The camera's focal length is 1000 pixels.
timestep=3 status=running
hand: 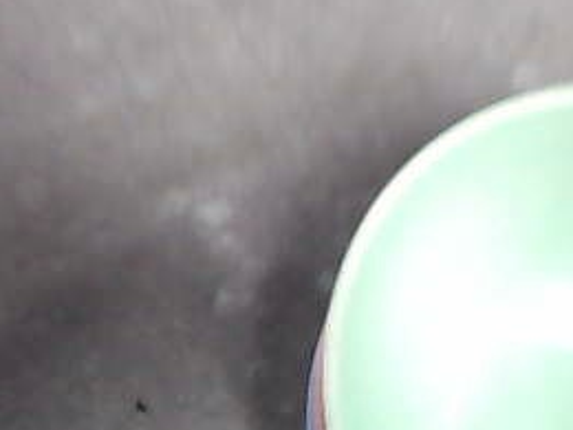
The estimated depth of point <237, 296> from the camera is 32.1 centimeters.
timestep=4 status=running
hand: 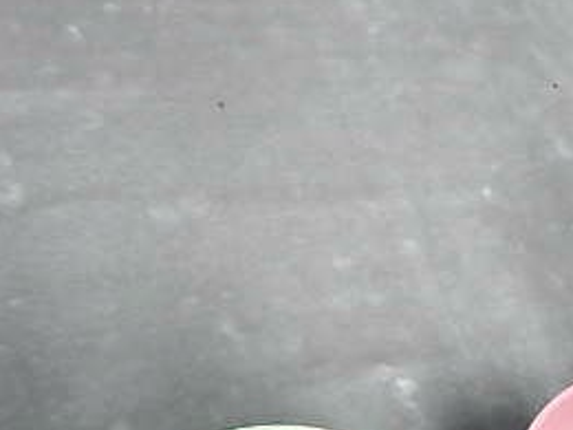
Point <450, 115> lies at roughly 60.5 centimeters from the camera.
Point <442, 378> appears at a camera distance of 47.1 centimeters.
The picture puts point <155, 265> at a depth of 48.3 centimeters.
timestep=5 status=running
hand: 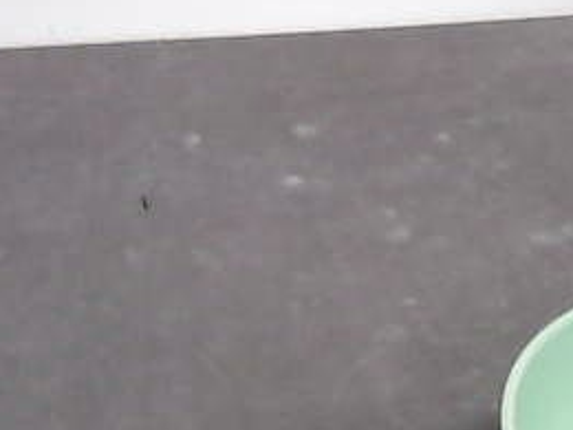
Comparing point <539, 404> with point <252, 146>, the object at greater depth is point <252, 146>.
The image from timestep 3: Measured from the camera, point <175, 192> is 33.6 centimeters away.
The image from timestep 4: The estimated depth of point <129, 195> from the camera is 51.0 centimeters.
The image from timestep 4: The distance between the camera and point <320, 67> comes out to 60.9 centimeters.
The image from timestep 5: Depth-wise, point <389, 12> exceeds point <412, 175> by 25.6 centimeters.
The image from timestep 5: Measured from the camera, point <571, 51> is 71.7 centimeters away.
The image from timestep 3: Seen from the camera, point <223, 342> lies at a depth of 31.3 centimeters.
